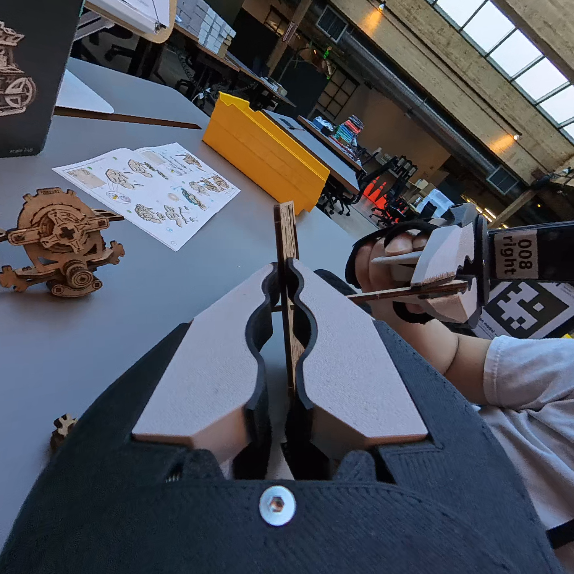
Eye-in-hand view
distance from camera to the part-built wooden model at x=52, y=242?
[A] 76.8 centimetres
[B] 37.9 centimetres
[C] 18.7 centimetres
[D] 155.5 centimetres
[C] 18.7 centimetres
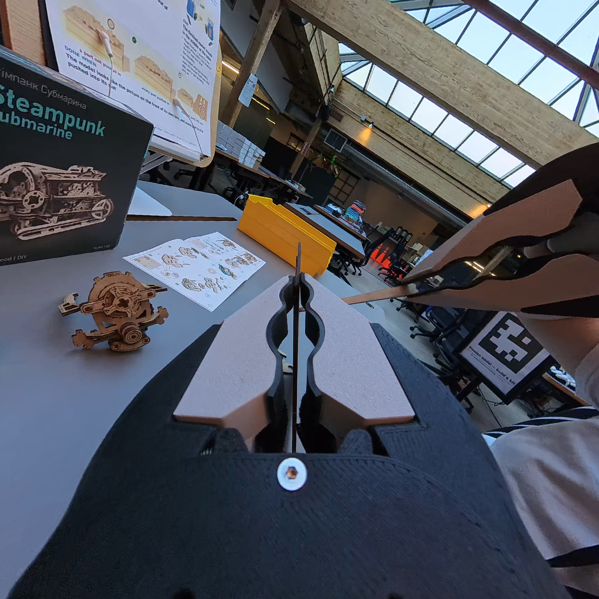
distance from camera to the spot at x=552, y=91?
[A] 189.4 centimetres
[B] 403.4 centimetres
[B] 403.4 centimetres
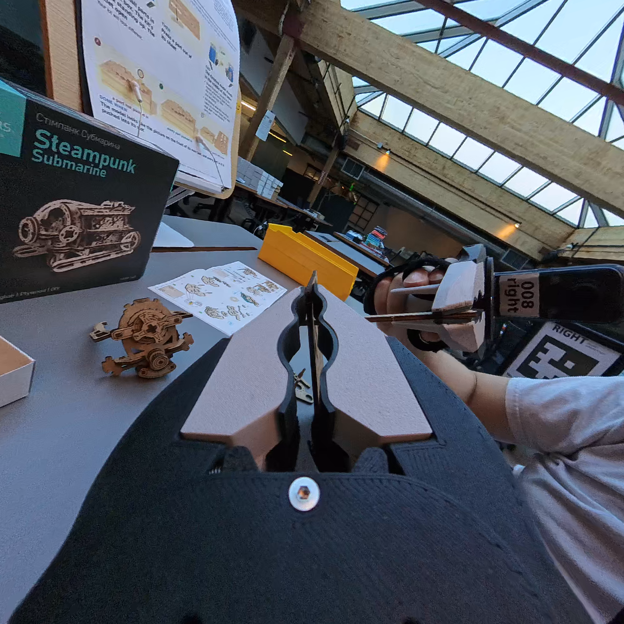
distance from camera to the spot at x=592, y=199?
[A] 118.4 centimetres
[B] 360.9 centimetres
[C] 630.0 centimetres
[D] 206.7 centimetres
[B] 360.9 centimetres
